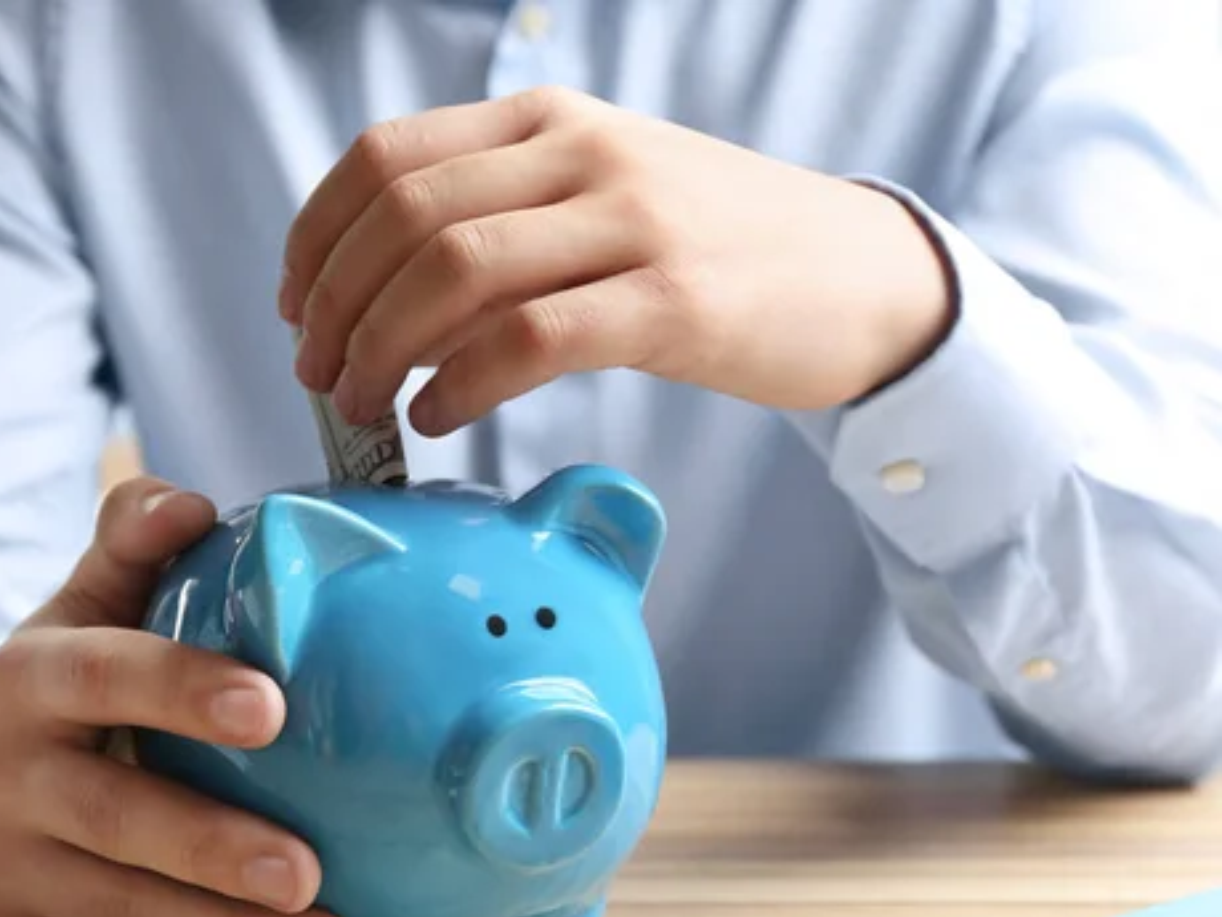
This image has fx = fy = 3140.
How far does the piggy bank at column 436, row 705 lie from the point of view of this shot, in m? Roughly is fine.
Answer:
About 0.64 metres from the camera.
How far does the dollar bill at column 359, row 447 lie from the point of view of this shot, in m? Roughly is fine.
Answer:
About 0.71 metres from the camera.
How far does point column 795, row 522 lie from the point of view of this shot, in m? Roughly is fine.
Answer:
About 1.07 metres from the camera.
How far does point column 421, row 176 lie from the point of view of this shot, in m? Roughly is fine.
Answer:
About 0.68 metres from the camera.
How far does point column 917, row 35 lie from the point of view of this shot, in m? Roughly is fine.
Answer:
About 1.03 metres from the camera.
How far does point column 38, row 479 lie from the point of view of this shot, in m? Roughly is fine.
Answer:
About 1.00 metres from the camera.
